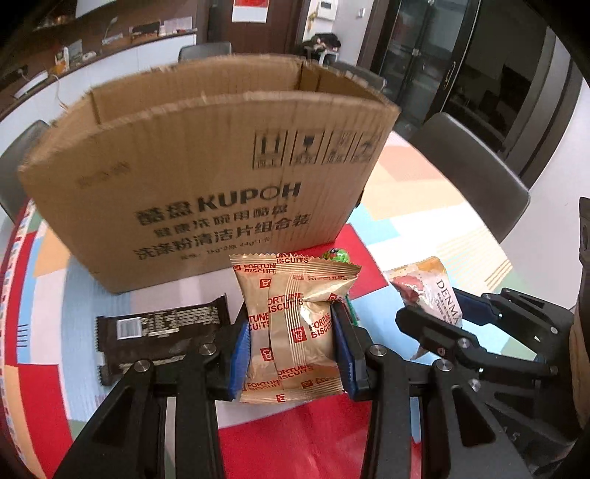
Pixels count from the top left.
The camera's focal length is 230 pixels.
**Between the point at column 384, row 256 and the point at column 123, row 337, what's closest to the camera?
(A) the point at column 384, row 256
(B) the point at column 123, row 337**
B

**distance from camera to the point at column 238, row 122?
(A) 92 millimeters
(B) 55 millimeters**
A

**I'm checking: the point at column 140, row 328 further than 87 millimeters from the camera?
(A) No
(B) Yes**
B

**the depth at the point at column 364, row 313?
(A) 186 millimeters
(B) 290 millimeters**
A

